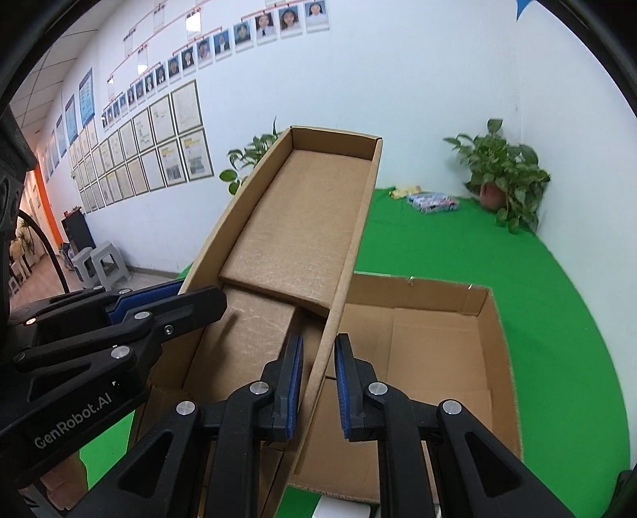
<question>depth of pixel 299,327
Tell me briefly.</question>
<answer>Pixel 299,327 is at a depth of 144 mm.</answer>
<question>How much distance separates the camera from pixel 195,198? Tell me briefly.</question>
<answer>The camera is separated from pixel 195,198 by 1459 mm.</answer>
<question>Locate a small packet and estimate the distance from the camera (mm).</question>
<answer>433,202, 819 mm</answer>
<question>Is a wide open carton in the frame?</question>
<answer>yes</answer>
